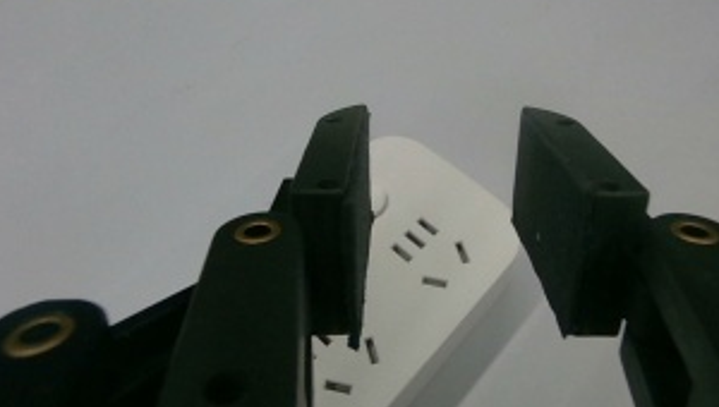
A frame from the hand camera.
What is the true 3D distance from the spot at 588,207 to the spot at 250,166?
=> 17.4 centimetres
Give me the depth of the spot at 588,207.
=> 7.5 centimetres
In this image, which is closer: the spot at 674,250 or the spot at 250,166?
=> The spot at 674,250
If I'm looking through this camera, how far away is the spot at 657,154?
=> 21.7 centimetres
